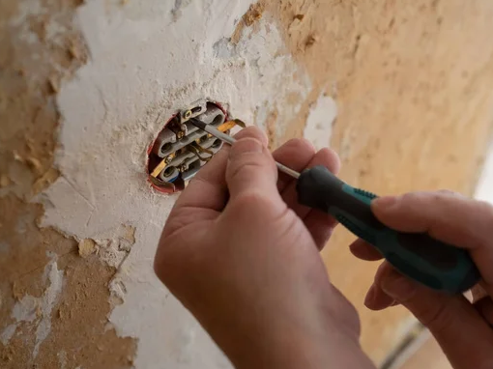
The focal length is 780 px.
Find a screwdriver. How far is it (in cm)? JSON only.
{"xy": [364, 226], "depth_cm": 43.3}
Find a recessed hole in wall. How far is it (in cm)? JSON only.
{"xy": [185, 146], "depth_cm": 51.3}
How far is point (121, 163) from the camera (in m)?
0.473
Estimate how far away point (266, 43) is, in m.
0.524
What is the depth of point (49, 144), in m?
0.429
